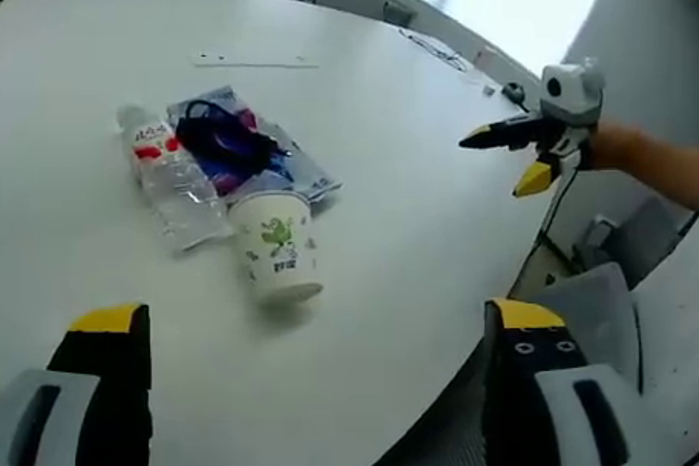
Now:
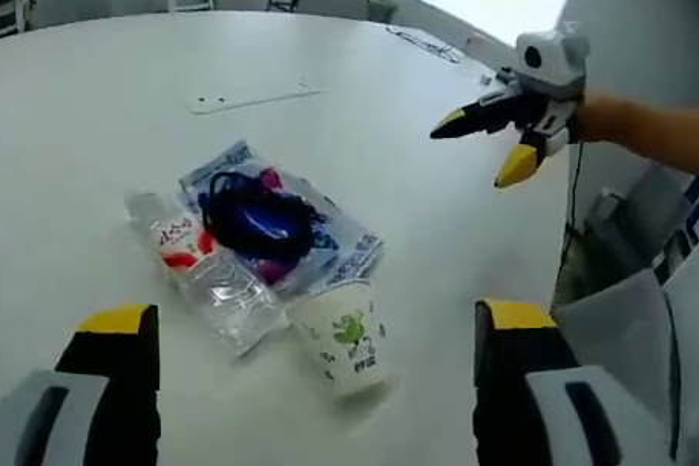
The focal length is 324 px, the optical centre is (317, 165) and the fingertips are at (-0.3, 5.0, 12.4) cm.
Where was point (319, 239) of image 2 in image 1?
[277, 171]
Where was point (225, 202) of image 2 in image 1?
[200, 125]
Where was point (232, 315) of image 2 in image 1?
[182, 212]
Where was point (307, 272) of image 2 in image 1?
[258, 191]
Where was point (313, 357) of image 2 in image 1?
[242, 258]
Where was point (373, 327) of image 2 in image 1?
[301, 238]
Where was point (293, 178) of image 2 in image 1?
[268, 123]
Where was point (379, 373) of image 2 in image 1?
[297, 277]
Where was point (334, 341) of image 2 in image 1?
[261, 239]
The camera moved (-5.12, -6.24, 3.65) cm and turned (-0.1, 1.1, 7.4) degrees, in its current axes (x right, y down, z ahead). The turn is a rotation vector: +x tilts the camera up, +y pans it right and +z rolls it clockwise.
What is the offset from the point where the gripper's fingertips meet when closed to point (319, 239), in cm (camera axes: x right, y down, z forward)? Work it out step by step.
In image 1: (277, 171)
Lens distortion: small
With the camera's turn undone = (277, 171) rotated by (0.1, -1.1, -7.4) degrees = (272, 176)
Disparity in y = 176 - 239 = -63 px
Pixels from centre = 176 - 165 = 11 px
Depth = (focal length × move down - pixels from centre × move ahead) / disparity = (324 × (-6.24) - 11 × 3.65) / (-63) = (-2021.76 - 40.15) / (-63) = -2061.91 / (-63) = 32.7 cm
Right of the camera ≈ 0.2 cm
Down from the camera ≈ 7.7 cm
Offset = (right, down, depth) - fingertips = (0.2, 7.7, 32.7) - (-0.3, 5.0, 12.4) = (0.5, 2.7, 20.3) cm
Between the fingers? no
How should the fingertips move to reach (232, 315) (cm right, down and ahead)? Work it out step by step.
In image 1: (182, 212)
Lens distortion: too large to triangulate
Estimated depth ≈ 22.3 cm
Right of the camera ≈ -6.5 cm
Down from the camera ≈ 11.5 cm
Offset = (right, down, depth) - fingertips = (-6.5, 11.5, 22.3) - (-0.3, 5.0, 12.4) = (-6.2, 6.5, 9.9) cm
Between the fingers? no
